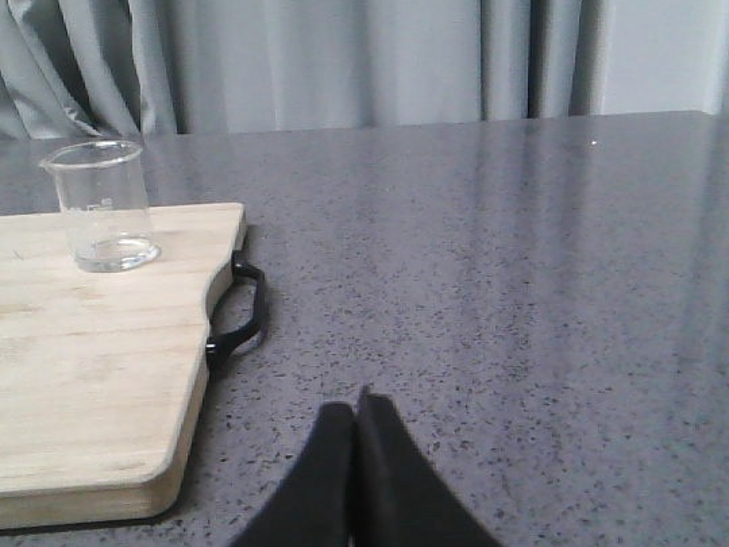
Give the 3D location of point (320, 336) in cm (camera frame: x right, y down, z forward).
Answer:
(-2.1, 3.1, 32.0)

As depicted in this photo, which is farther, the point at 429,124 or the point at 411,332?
the point at 429,124

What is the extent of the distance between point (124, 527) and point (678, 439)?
0.639 feet

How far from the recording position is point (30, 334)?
298 millimetres

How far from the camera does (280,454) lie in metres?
0.24

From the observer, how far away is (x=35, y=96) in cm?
72.5

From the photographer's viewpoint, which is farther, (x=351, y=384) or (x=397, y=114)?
(x=397, y=114)

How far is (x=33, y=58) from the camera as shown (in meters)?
0.70

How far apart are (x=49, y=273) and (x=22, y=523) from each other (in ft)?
0.59

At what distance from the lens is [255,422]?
26.1 centimetres

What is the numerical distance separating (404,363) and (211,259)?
0.13m

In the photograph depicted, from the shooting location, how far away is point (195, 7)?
71.7 cm

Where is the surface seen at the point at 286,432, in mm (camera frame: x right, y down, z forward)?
(-30, 61, 254)

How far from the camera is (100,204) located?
344 mm

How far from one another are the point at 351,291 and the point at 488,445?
0.14 meters

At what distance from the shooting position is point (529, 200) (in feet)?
1.61

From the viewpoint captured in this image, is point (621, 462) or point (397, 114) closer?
point (621, 462)

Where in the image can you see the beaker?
[101,205]
